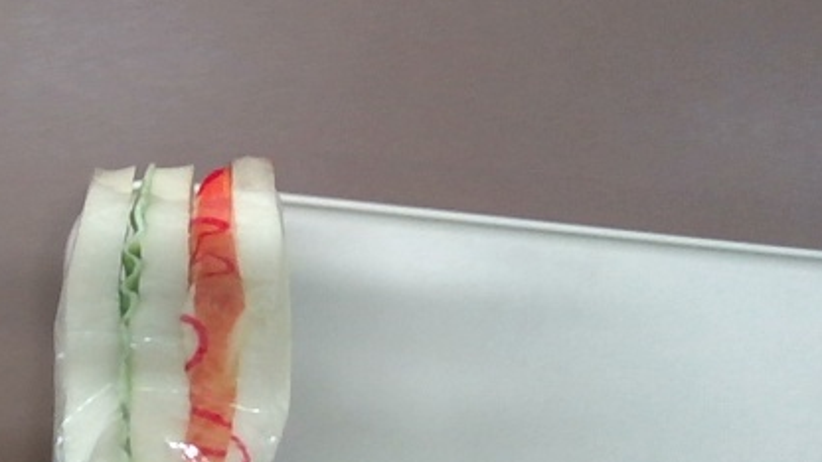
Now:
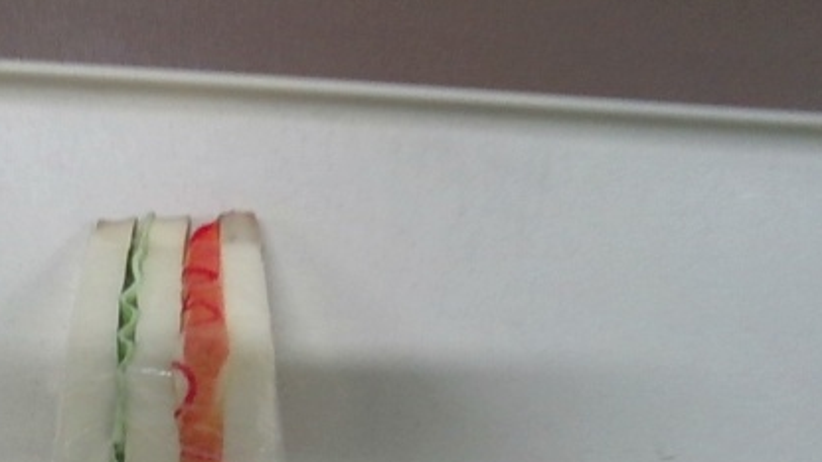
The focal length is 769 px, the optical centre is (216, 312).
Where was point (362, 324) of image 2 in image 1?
[462, 367]
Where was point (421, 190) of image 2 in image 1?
[511, 280]
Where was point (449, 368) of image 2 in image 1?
[517, 398]
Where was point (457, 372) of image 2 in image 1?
[521, 401]
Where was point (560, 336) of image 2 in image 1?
[593, 381]
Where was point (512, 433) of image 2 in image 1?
[554, 442]
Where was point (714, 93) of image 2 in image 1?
[717, 224]
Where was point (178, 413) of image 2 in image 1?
moved
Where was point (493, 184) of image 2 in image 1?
[559, 278]
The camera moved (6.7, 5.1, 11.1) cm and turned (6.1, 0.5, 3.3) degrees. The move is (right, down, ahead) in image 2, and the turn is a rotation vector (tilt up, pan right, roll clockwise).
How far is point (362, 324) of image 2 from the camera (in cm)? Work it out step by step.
In image 1: (462, 367)
Lens distortion: small
Without the rotation = (462, 367) rotated by (-6.1, -0.5, -3.3) degrees = (463, 436)
Parallax in y = 436 − 324 = 112 px
Pixels from centre = 436 − 312 = 124 px
Depth = (focal length × move down − pixels from centre × move ahead) / parallax = (769 × 5.1 − 124 × 11.1) / 112 = (3921.9 − 1376.4) / 112 = 2545.5 / 112 = 22.7 cm
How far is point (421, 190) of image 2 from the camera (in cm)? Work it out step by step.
In image 1: (511, 280)
Lens distortion: small
Without the rotation = (511, 280) rotated by (-6.1, -0.5, -3.3) degrees = (503, 345)
Parallax in y = 345 − 190 = 155 px
Pixels from centre = 345 − 312 = 33 px
Depth = (focal length × move down − pixels from centre × move ahead) / parallax = (769 × 5.1 − 33 × 11.1) / 155 = (3921.9 − 366.3) / 155 = 3555.6 / 155 = 22.9 cm
